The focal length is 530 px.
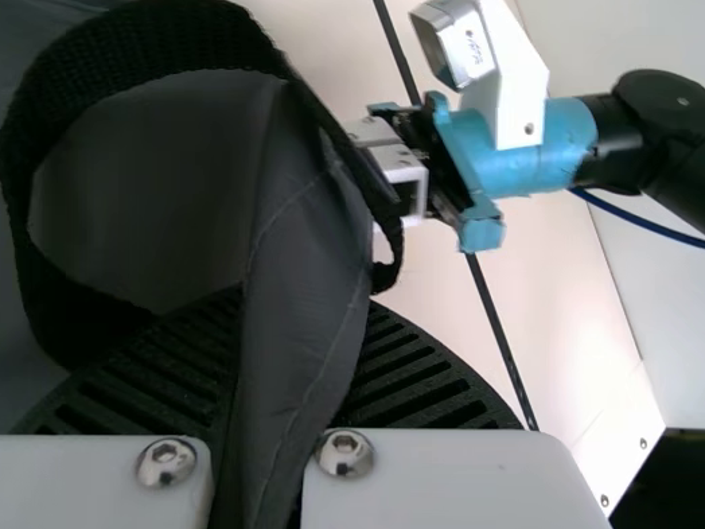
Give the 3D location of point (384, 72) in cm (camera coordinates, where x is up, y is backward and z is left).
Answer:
(20.2, -54.7, -3.3)

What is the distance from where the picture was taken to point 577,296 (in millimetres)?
702

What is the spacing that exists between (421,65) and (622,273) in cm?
42.2

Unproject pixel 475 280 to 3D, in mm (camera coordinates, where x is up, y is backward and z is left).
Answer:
(-17, -574, -132)

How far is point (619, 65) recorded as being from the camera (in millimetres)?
694

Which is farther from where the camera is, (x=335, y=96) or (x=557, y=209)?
(x=557, y=209)

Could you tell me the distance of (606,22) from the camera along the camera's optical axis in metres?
0.694

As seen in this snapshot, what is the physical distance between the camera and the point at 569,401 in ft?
2.103

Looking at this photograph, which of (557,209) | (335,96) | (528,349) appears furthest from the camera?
(557,209)

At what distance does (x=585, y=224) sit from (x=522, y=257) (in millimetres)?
178

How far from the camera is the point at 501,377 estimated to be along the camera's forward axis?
22.35 inches

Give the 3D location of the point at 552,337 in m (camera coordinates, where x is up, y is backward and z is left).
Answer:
(-0.087, -0.644, -0.239)

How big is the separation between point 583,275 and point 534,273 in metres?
0.116

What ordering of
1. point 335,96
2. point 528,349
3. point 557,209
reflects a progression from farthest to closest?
point 557,209 > point 528,349 > point 335,96

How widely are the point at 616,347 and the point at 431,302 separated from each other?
0.365 metres

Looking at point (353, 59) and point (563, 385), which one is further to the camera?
point (563, 385)

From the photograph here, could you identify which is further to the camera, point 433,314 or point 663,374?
point 663,374

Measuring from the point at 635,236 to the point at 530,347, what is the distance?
259 millimetres

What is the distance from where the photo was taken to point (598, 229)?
771 millimetres

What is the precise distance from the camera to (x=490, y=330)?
573mm

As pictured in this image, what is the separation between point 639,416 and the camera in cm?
74.1

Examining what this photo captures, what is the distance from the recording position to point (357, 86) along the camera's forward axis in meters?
0.517

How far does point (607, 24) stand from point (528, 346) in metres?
0.438
